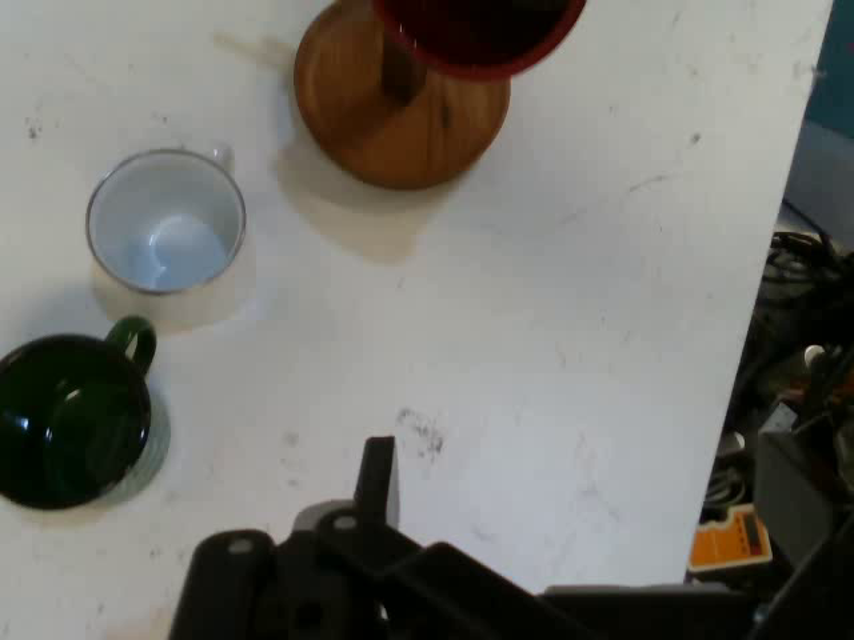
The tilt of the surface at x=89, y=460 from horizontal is 1°.
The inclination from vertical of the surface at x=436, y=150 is 85°.
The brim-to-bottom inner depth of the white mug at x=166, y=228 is 77 mm.
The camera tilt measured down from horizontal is 74°.
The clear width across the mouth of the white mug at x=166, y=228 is 82 mm.
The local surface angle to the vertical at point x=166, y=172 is 1°.
